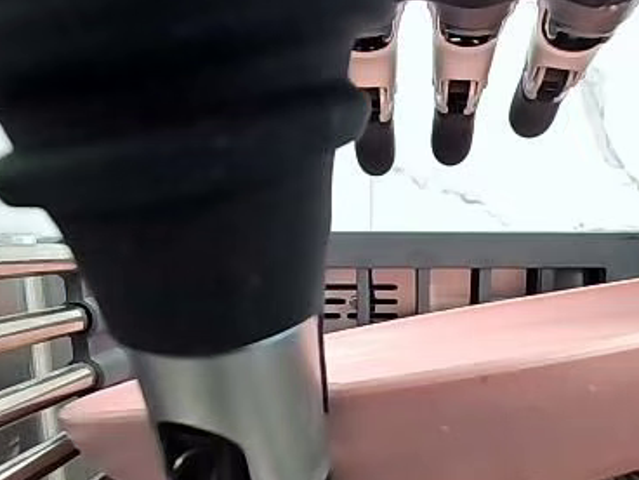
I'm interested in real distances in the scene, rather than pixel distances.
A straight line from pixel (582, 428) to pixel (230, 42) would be 6.3 cm long.
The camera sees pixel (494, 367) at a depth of 6.6 cm.
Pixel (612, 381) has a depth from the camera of 6.5 cm.
